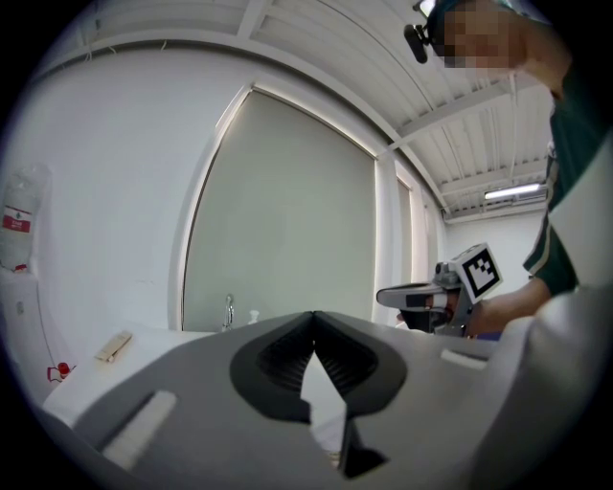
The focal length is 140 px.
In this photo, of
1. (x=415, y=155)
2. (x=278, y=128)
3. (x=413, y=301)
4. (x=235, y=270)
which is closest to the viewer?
(x=413, y=301)

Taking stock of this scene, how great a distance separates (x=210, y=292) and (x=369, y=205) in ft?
5.128

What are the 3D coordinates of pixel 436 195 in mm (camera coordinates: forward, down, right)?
(2460, -1051, 2775)

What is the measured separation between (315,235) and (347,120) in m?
1.282

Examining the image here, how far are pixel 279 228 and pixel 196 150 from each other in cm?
62.2

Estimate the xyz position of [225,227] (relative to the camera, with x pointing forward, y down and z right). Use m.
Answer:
(0.728, -0.091, -0.458)

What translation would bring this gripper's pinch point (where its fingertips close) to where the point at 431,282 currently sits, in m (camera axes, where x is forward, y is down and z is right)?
(0.088, 0.013, 0.200)

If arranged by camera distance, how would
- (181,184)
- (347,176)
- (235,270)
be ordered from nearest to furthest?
1. (181,184)
2. (235,270)
3. (347,176)

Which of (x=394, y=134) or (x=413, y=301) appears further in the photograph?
(x=394, y=134)

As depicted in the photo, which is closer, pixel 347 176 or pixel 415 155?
pixel 347 176

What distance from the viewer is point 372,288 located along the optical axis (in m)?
1.375

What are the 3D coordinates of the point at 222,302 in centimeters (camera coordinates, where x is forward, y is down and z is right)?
(67.4, 31.7, -46.1)

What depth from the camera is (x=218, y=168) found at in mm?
722

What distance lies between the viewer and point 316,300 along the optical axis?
39.18 inches

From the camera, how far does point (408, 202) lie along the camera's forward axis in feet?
7.064

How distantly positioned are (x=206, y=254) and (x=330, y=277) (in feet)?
2.781

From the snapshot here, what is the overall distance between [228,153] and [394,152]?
204.8 centimetres

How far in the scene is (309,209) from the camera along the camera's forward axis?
40.67 inches

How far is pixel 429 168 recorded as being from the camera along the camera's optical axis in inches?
79.91

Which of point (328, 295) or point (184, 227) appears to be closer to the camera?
point (184, 227)

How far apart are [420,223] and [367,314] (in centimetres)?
178.8

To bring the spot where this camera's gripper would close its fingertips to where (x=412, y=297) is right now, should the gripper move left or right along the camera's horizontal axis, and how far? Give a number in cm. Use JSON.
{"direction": "right", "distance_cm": 14.0}

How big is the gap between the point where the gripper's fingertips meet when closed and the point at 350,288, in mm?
1192

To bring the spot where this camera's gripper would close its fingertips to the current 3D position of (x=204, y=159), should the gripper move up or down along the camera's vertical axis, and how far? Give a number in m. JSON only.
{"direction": "up", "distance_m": 0.501}

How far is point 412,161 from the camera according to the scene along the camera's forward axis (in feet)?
5.733

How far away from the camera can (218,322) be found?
2.121ft

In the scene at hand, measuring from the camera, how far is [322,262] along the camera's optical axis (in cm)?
105.5
